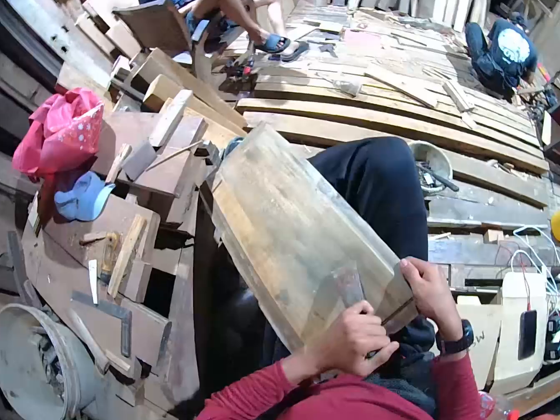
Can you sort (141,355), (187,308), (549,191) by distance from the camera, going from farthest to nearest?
1. (549,191)
2. (187,308)
3. (141,355)

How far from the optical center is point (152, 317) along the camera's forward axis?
1.569 feet

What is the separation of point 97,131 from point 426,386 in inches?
40.24

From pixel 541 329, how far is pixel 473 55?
221.2cm

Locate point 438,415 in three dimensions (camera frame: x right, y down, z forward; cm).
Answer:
(25.4, 35.4, 26.4)

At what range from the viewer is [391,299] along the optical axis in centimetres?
36.4

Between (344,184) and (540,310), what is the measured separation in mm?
788

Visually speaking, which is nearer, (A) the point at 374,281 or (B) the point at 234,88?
(A) the point at 374,281

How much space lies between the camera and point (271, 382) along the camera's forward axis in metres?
0.346

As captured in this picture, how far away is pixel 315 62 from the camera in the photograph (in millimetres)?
1512

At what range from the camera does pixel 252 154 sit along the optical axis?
2.050 feet

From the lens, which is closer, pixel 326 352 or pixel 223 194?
pixel 326 352

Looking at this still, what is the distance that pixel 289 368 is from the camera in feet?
1.138

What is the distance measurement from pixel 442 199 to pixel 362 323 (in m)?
1.269

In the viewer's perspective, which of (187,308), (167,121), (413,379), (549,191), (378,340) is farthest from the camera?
(549,191)

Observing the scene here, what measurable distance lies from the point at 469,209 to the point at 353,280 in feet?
4.104

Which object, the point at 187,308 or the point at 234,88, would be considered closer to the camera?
the point at 187,308

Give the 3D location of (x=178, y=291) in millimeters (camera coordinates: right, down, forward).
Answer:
(-313, 242, 706)

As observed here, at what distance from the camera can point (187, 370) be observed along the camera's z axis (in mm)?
723

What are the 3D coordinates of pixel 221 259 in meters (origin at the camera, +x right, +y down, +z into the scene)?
(-0.225, 0.184, 0.946)

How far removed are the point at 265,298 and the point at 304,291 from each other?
99 millimetres

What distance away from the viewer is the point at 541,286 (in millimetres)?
490

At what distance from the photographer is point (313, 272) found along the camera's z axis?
44.9 centimetres
